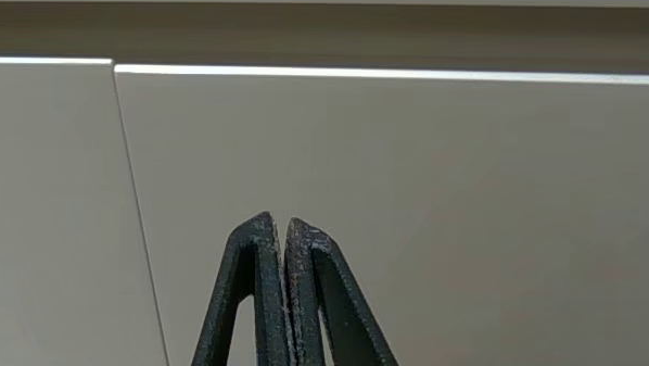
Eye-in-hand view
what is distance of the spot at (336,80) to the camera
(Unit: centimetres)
28.9
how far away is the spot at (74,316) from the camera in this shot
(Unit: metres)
0.381
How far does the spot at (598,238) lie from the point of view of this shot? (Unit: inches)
13.2
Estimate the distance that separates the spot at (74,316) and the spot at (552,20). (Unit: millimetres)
280
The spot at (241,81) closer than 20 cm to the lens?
no
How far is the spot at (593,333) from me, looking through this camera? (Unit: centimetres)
37.6
